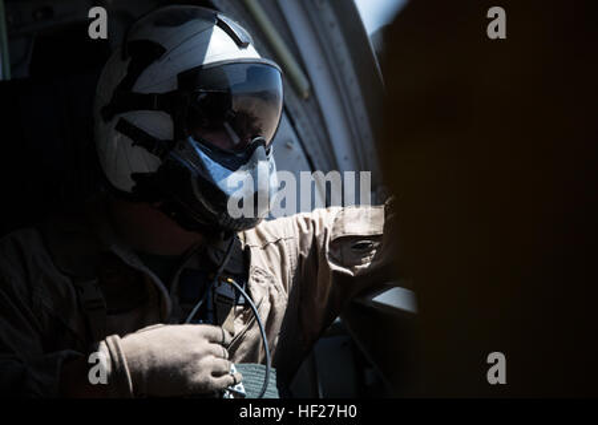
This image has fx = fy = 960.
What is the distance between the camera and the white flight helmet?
1.35 m.
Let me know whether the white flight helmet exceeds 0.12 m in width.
Yes.
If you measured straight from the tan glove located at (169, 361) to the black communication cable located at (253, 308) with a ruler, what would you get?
0.19 m.
